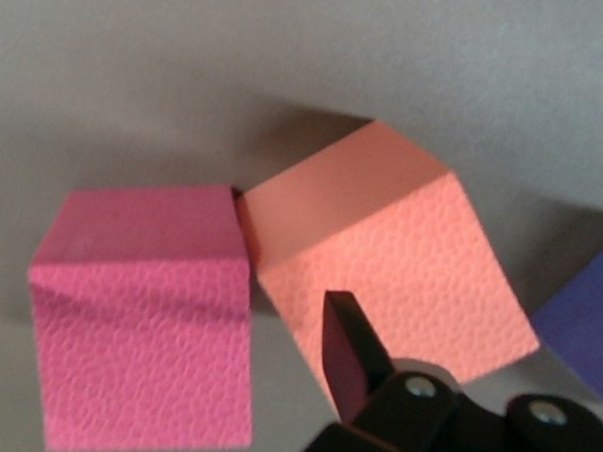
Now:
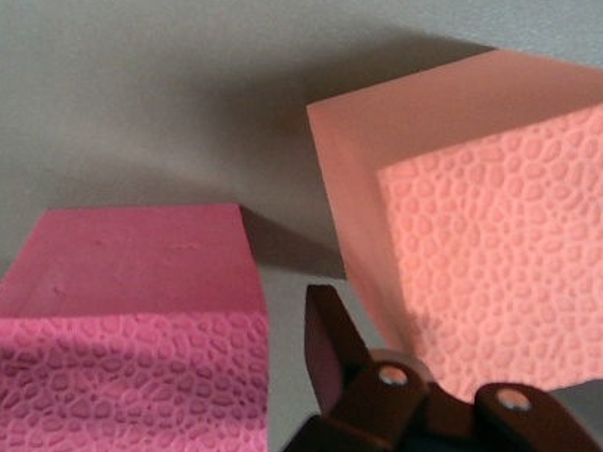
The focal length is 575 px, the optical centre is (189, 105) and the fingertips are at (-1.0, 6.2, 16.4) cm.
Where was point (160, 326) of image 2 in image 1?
[167, 271]
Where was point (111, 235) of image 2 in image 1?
[126, 208]
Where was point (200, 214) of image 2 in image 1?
[197, 193]
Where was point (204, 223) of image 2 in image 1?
[201, 199]
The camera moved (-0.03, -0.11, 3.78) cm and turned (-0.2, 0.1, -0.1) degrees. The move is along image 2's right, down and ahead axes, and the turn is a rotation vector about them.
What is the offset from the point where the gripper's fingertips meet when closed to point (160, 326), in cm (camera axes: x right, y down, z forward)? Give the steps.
In image 1: (167, 271)
Lens distortion: small
With the camera's turn undone = (167, 271) rotated by (0.2, -0.1, 0.1) degrees = (166, 269)
Shift in y = 269 - 326 = -57 px
Pixels from centre = 269 - 105 = 164 px
Depth = (focal length * move down - pixels from centre * move ahead) / shift = (575 * (-0.11) - 164 * 3.78) / (-57) = (-63.25 - 619.92) / (-57) = -683.17 / (-57) = 12.0 cm
Right of the camera = (x - centre x) * depth / focal length = (160 - 189) * 12.0 / 575 = -0.6 cm
Down from the camera = (y - centre y) * depth / focal length = (326 - 105) * 12.0 / 575 = 4.6 cm
From the fingertips = (right, down, depth) - fingertips = (-0.6, 4.6, 12.0) - (-1.0, 6.2, 16.4) = (0.4, -1.6, -4.4) cm
Is that point where the fingertips would close? no
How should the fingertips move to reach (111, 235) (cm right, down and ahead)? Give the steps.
In image 1: (126, 208)
Lens distortion: small
With the camera's turn undone = (126, 208) rotated by (0.2, -0.1, 0.1) degrees = (125, 206)
Shift in y = 206 - 235 = -29 px
Pixels from centre = 206 - 105 = 101 px
Depth = (focal length * move down - pixels from centre * move ahead) / shift = (575 * (-0.11) - 101 * 3.78) / (-29) = (-63.25 - 381.78) / (-29) = -445.03 / (-29) = 15.3 cm
Right of the camera = (x - centre x) * depth / focal length = (111 - 189) * 15.3 / 575 = -2.1 cm
Down from the camera = (y - centre y) * depth / focal length = (235 - 105) * 15.3 / 575 = 3.5 cm
From the fingertips = (right, down, depth) - fingertips = (-2.1, 3.5, 15.3) - (-1.0, 6.2, 16.4) = (-1.1, -2.7, -1.1) cm
Is that point where the fingertips would close? no
